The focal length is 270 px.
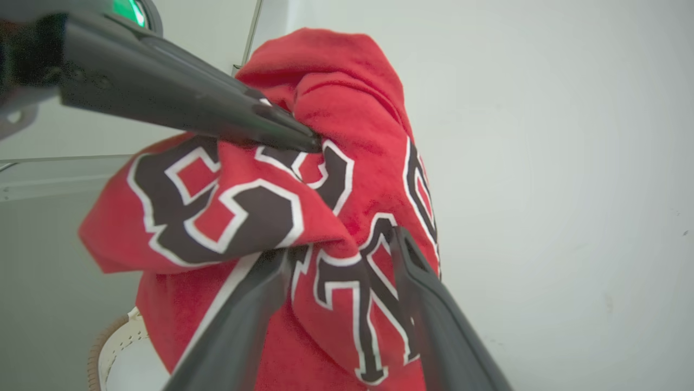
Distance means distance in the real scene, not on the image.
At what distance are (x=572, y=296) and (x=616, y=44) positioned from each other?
0.44 metres

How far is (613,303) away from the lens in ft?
1.46

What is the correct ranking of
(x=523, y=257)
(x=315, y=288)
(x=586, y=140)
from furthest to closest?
(x=523, y=257) > (x=586, y=140) > (x=315, y=288)

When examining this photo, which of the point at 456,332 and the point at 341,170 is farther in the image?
the point at 341,170

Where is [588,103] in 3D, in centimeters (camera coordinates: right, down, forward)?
(41.6, -19.0, 42.9)

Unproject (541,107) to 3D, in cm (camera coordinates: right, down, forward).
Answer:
(36.5, -20.1, 47.5)

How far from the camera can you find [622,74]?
1.285ft

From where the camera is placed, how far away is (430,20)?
1.904ft

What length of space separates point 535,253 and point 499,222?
0.09 meters

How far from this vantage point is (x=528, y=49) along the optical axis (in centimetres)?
47.1

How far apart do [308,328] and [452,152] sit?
23.16 inches

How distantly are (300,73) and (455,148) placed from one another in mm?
549

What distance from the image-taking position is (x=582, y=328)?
0.48 metres

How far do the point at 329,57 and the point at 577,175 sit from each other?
1.771 ft

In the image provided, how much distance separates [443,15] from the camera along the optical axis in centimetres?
56.0

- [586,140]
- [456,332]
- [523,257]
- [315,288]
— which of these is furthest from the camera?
[523,257]

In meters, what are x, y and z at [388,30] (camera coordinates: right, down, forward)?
(0.109, -0.465, 0.654)

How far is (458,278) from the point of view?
0.64 metres

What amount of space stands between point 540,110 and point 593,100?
0.08m

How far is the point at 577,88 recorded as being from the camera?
43.5 cm

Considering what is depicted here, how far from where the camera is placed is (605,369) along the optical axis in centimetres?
46.4

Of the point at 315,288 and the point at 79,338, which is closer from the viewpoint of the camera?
the point at 315,288
